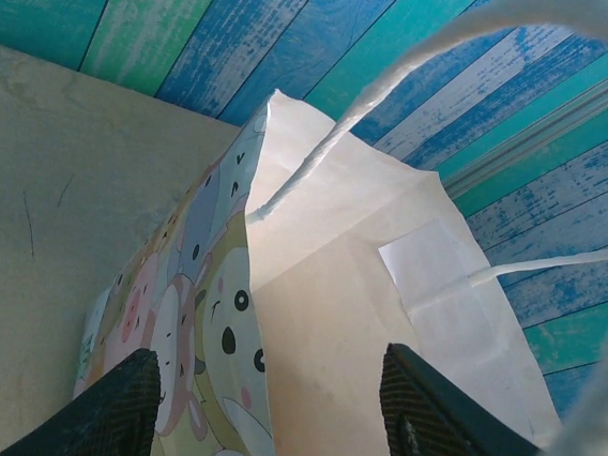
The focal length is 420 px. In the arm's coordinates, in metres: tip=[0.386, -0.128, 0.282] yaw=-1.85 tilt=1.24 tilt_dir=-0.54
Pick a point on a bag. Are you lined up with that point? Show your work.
Bag: pixel (295, 271)
Spot straight below the gripper: (240, 383)
Error right in the picture ≈ 0.108 m
Error up in the picture ≈ 0.127 m
Picture right, in the arm's axes = (cos(yaw), sin(yaw)) = (cos(-1.85), sin(-1.85)) = (-0.276, -0.961)
Picture up, in the arm's axes = (-sin(yaw), cos(yaw)) = (0.961, -0.276)
Move = error right × picture right + error up × picture up = 0.108 × (-0.276, -0.961) + 0.127 × (0.961, -0.276) = (0.092, -0.139) m
Target = tip + move = (0.386, -0.128) + (0.092, -0.139) = (0.478, -0.267) m
Length of the move = √(0.092² + (-0.139)²) = 0.167 m
Lined up (within 0.02 m)? 0.167 ≥ 0.02, so no
